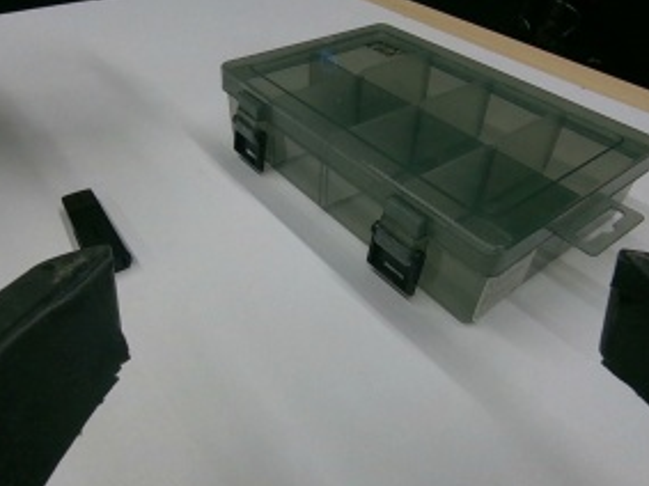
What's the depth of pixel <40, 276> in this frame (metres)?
approx. 0.071 m

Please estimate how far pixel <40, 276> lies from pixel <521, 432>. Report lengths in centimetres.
approx. 16.4 cm

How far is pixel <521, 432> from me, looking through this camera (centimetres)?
approx. 17.6 cm

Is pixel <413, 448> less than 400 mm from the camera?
yes

